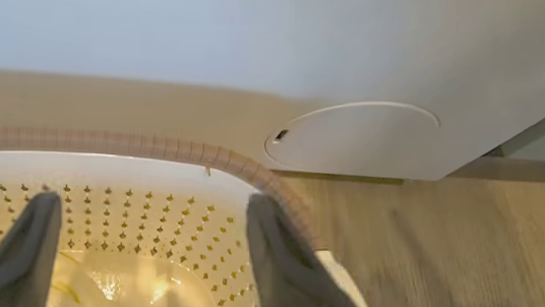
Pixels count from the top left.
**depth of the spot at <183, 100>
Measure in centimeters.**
That's 29.3 cm.

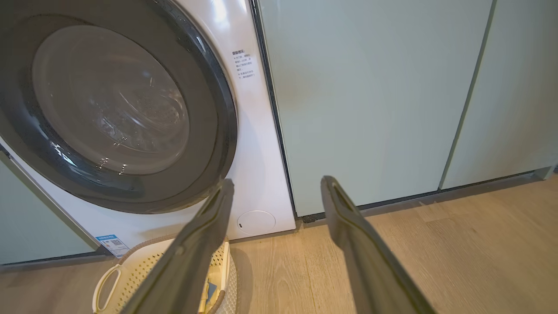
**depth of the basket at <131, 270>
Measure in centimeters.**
That's 53.0 cm.

